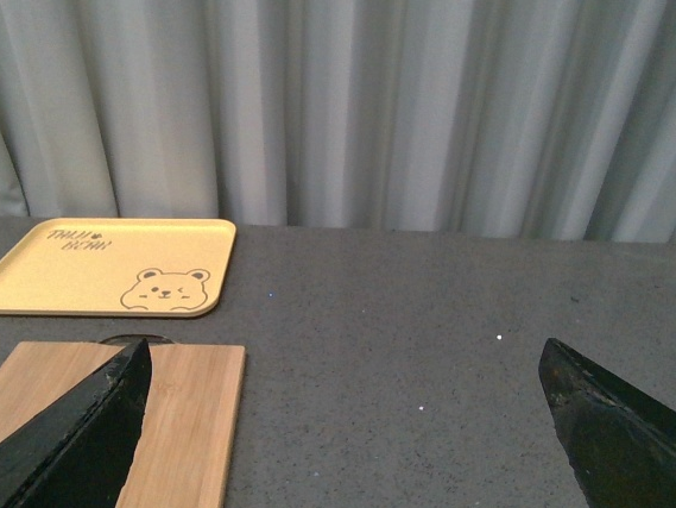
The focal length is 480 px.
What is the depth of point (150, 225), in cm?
73.8
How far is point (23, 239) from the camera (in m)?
0.685
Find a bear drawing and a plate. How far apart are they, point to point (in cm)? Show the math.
Bear drawing: pixel (159, 290), depth ≈ 59.2 cm
Plate: pixel (75, 267), depth ≈ 64.1 cm
Offset across the image ≈ 13.2 cm
Depth offset = 64.1 − 59.2 = 4.9 cm
Distance = √(offset across the image² + depth offset²) = √(13.2² + 4.9²) = 14.1 cm
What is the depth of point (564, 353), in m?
0.093
